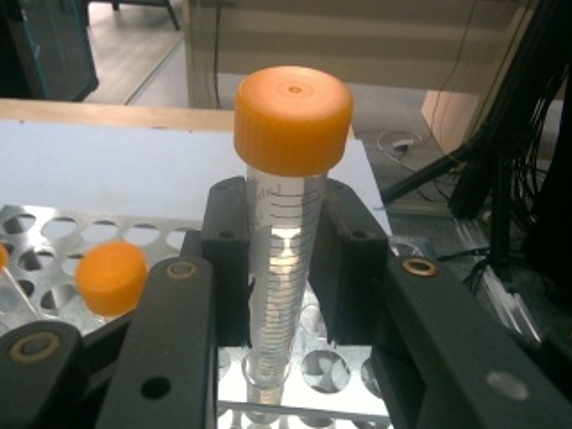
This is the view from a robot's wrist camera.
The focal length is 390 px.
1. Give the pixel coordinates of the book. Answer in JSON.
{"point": null}
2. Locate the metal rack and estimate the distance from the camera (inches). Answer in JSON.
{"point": [93, 235], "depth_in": 7.8}
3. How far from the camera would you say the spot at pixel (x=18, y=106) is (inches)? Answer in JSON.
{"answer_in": 19.6}
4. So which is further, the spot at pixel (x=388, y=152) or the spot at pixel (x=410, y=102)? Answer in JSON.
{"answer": "spot at pixel (x=410, y=102)"}
